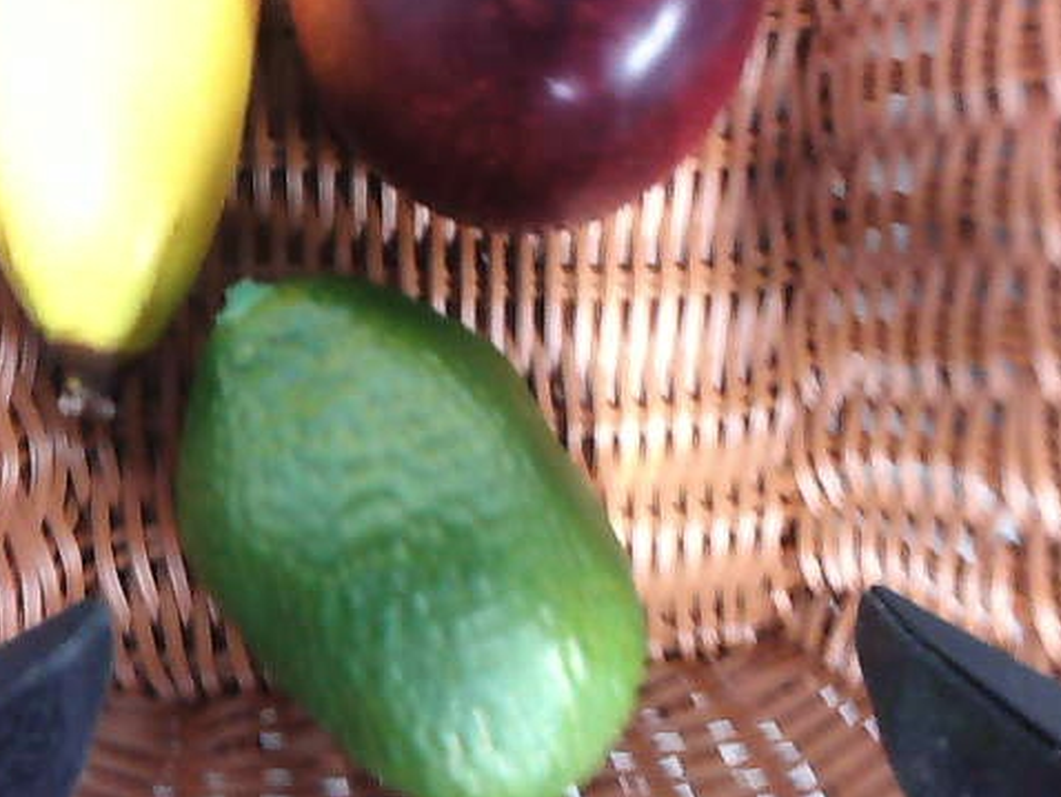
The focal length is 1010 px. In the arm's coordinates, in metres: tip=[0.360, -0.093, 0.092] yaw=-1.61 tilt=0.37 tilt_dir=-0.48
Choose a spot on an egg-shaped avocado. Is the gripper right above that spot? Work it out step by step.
Egg-shaped avocado: pixel (407, 545)
Where the gripper would land: (490, 610)
Offset right in the picture ≈ -0.010 m
Offset up in the picture ≈ 0.009 m
Picture right, in the arm's axes = (cos(yaw), sin(yaw)) = (cos(-1.61), sin(-1.61)) = (-0.039, -0.999)
Picture up, in the arm's axes = (-sin(yaw), cos(yaw)) = (0.999, -0.039)
Move = offset right * picture right + offset up * picture up = -0.010 * (-0.039, -0.999) + 0.009 * (0.999, -0.039) = (0.009, 0.010) m
New position = tip + move = (0.360, -0.093) + (0.009, 0.010) = (0.369, -0.083) m
Length of the move = sqrt(0.009^2 + 0.010^2) = 0.013 m
Lined up (within 0.02 m)? 0.013 < 0.02, so yes
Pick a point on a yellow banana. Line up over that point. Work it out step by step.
Yellow banana: pixel (109, 67)
Where the gripper would land: (490, 610)
Offset right in the picture ≈ -0.048 m
Offset up in the picture ≈ 0.071 m
Picture right, in the arm's axes = (cos(yaw), sin(yaw)) = (cos(-1.61), sin(-1.61)) = (-0.039, -0.999)
Picture up, in the arm's axes = (-sin(yaw), cos(yaw)) = (0.999, -0.039)
Move = offset right * picture right + offset up * picture up = -0.048 * (-0.039, -0.999) + 0.071 * (0.999, -0.039) = (0.073, 0.045) m
New position = tip + move = (0.360, -0.093) + (0.073, 0.045) = (0.433, -0.048) m
Length of the move = sqrt(0.073^2 + 0.045^2) = 0.086 m
Lined up already (within 0.02 m)? 0.086 >= 0.02, so no
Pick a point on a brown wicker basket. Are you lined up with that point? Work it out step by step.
Brown wicker basket: pixel (917, 289)
Where the gripper would land: (490, 610)
Offset right in the picture ≈ 0.076 m
Offset up in the picture ≈ 0.043 m
Picture right, in the arm's axes = (cos(yaw), sin(yaw)) = (cos(-1.61), sin(-1.61)) = (-0.039, -0.999)
Picture up, in the arm's axes = (-sin(yaw), cos(yaw)) = (0.999, -0.039)
Move = offset right * picture right + offset up * picture up = 0.076 * (-0.039, -0.999) + 0.043 * (0.999, -0.039) = (0.040, -0.078) m
New position = tip + move = (0.360, -0.093) + (0.040, -0.078) = (0.400, -0.171) m
Length of the move = sqrt(0.040^2 + (-0.078)^2) = 0.088 m
Lined up (within 0.02 m)? 0.088 >= 0.02, so no
